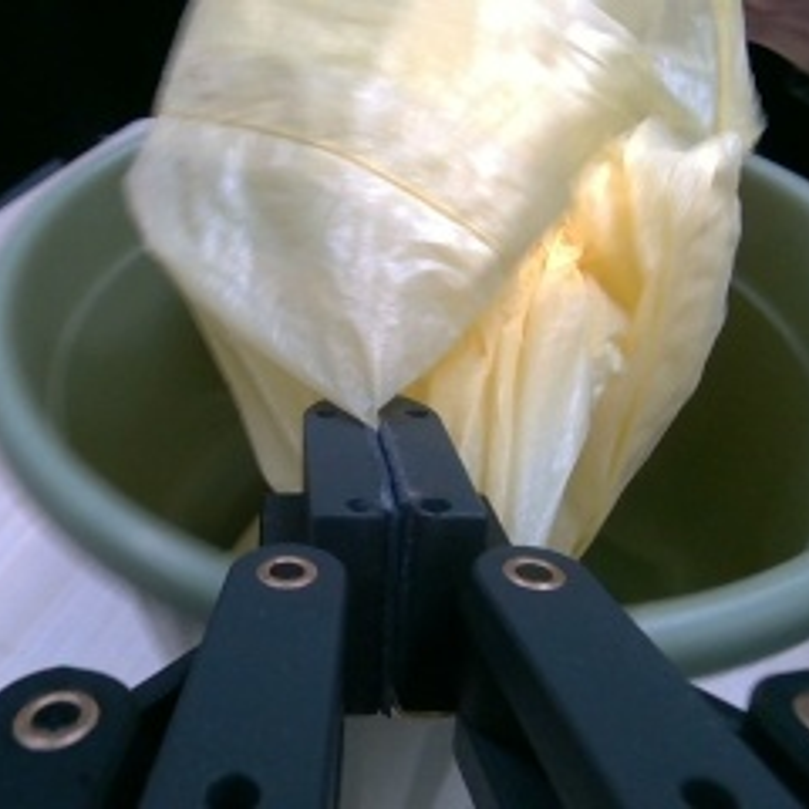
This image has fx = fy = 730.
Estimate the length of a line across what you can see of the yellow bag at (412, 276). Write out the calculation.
True span ≈ 10.3 cm
Edges: (173, 276), (726, 276)
Span in the image = 726 − 173 = 553 px
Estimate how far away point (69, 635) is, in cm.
32.3
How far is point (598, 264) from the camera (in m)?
0.135
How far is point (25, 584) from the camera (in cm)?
34.3
